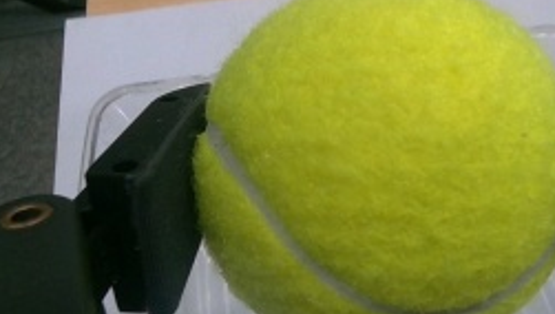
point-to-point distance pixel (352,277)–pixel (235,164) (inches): 1
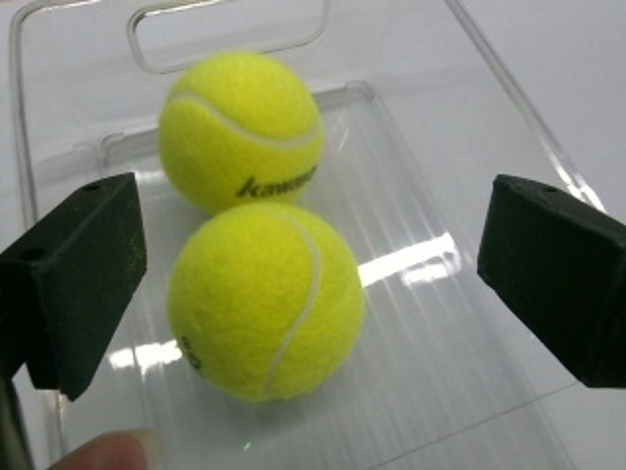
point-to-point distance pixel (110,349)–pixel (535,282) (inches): 6
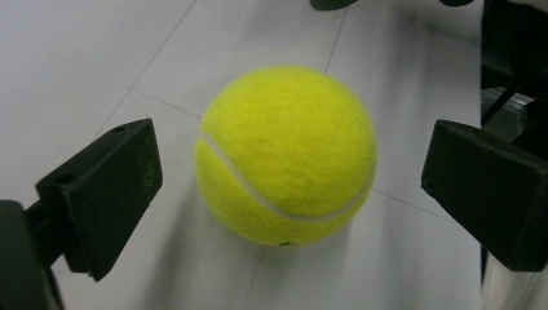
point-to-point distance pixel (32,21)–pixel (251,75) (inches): 6
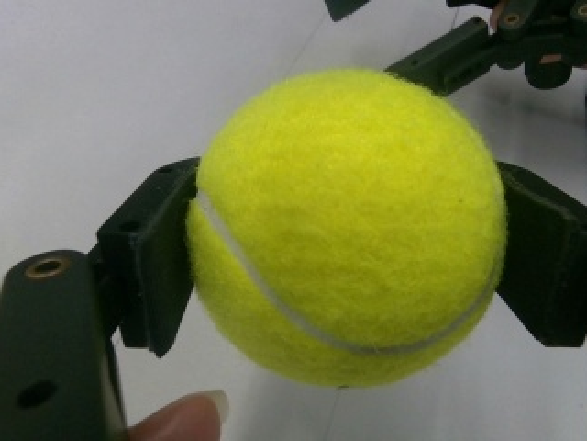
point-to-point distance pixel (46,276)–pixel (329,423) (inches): 5
